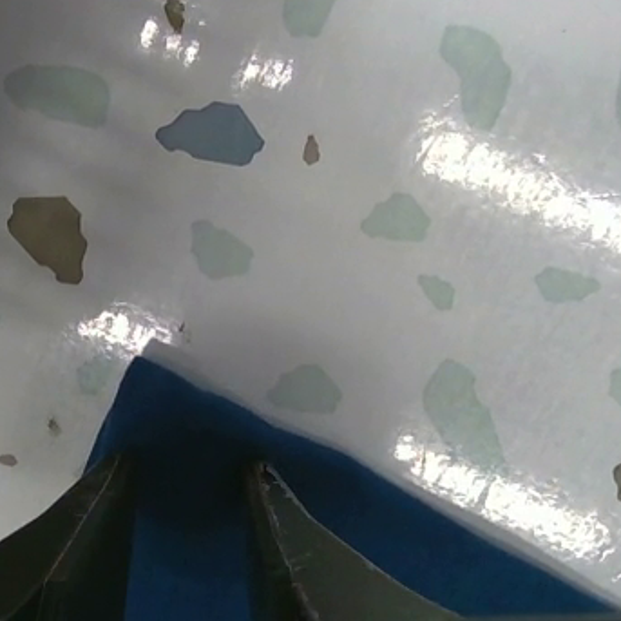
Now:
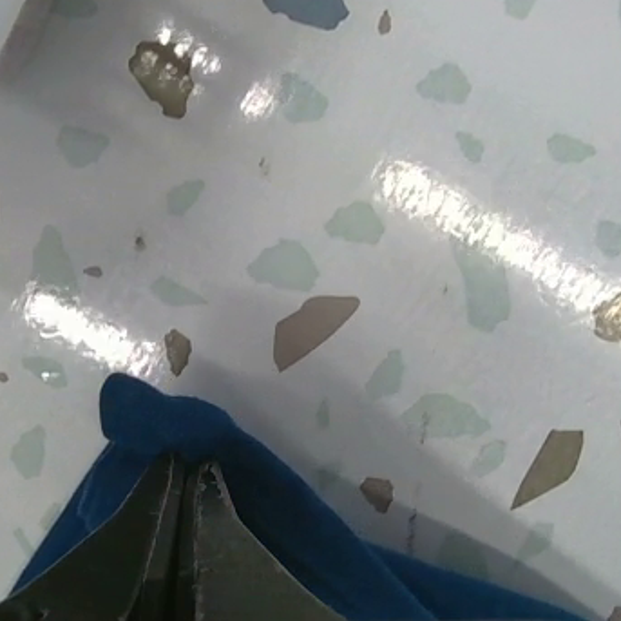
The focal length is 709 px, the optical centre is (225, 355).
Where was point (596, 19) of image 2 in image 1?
[586, 122]
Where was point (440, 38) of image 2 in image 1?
[385, 164]
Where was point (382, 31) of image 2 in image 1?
[310, 161]
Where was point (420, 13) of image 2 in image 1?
[356, 135]
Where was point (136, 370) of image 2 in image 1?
hidden
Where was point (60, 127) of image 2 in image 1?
out of view
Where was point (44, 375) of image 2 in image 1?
out of view
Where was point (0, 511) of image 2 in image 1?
out of view
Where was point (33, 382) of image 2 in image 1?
out of view
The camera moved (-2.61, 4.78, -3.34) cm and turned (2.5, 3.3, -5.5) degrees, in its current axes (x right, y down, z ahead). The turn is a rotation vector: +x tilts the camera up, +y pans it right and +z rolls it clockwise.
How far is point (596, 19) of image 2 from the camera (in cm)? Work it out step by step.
Match in image 1: (586, 122)
Lens distortion: small
Without the rotation = (586, 122) rotated by (-2.5, -3.3, 5.5) degrees = (550, 194)
Parallax in y = 194 − 19 = 175 px
Pixels from centre = 194 − 355 = -161 px
Depth = (focal length × move down − pixels from centre × move ahead) / parallax = (709 × 4.78 − (-161) × (-3.34)) / 175 = (3389.02 − 537.74) / 175 = 2851.28 / 175 = 16.3 cm
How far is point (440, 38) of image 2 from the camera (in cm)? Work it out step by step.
Match in image 1: (385, 164)
Lens distortion: small
Without the rotation = (385, 164) rotated by (-2.5, -3.3, 5.5) degrees = (357, 213)
Parallax in y = 213 − 38 = 175 px
Pixels from centre = 213 − 355 = -142 px
Depth = (focal length × move down − pixels from centre × move ahead) / parallax = (709 × 4.78 − (-142) × (-3.34)) / 175 = (3389.02 − 474.28) / 175 = 2914.74 / 175 = 16.7 cm
